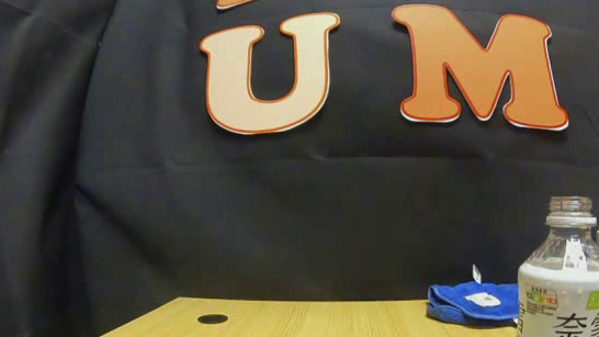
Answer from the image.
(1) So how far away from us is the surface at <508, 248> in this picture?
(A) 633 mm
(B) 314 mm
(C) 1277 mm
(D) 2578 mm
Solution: A
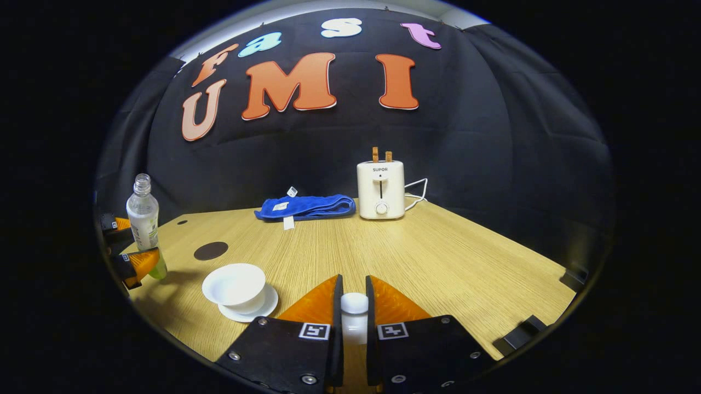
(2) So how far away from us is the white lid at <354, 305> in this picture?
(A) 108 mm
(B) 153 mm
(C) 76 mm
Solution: A
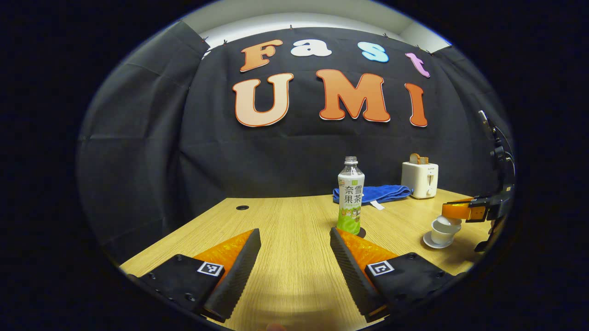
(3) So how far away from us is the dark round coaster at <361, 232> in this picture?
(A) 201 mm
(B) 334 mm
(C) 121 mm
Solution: B
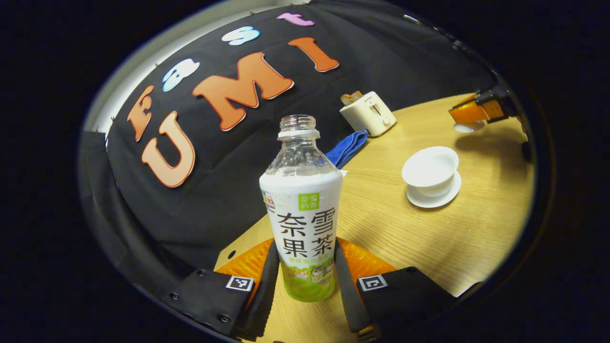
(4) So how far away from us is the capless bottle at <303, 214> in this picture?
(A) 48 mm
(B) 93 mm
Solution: B
